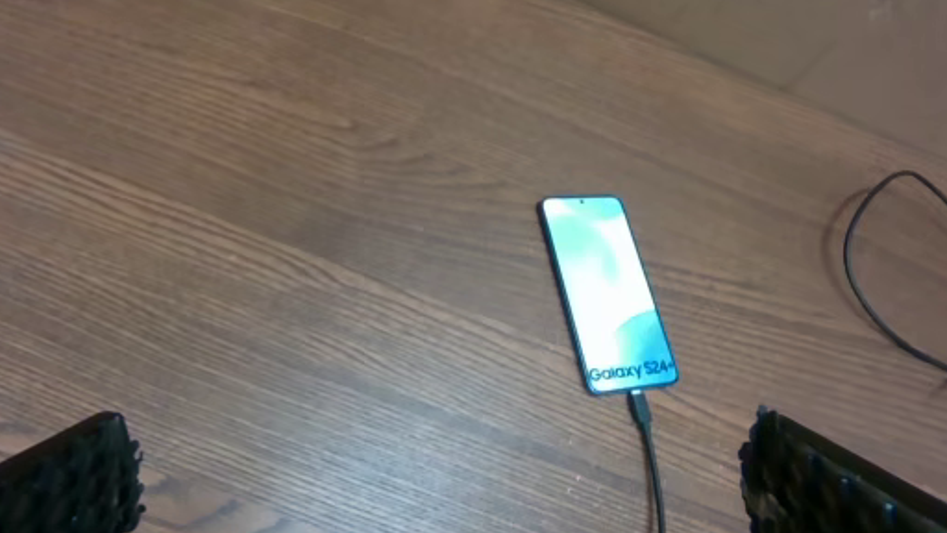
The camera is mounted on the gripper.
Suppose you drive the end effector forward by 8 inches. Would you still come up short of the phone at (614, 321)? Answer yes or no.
Yes
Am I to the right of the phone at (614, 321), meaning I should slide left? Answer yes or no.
No
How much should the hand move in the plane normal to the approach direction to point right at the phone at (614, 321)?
Right by 5.6 inches, down by 7.2 inches
